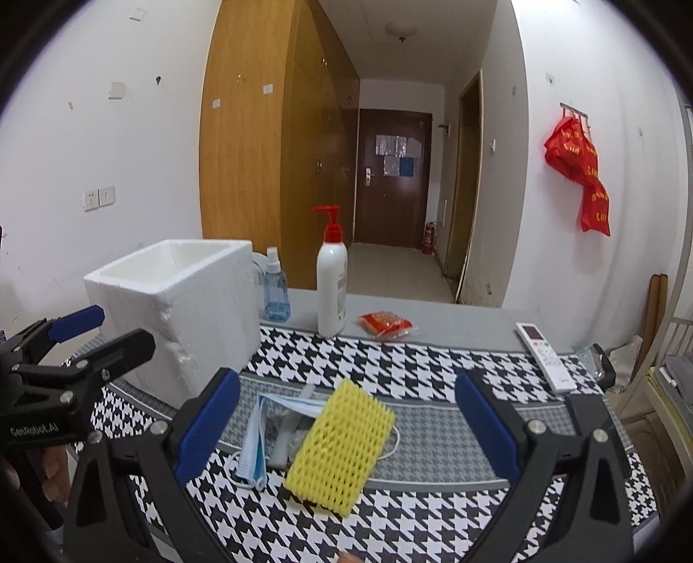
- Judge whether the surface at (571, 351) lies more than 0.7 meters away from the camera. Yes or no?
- No
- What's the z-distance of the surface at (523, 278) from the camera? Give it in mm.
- 1172 millimeters
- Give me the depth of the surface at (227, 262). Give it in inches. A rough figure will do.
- 11 inches
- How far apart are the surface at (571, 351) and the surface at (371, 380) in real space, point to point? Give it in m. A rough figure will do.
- 0.40 meters
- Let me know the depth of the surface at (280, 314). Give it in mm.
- 458 millimeters
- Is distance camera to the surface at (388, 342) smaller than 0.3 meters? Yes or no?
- No
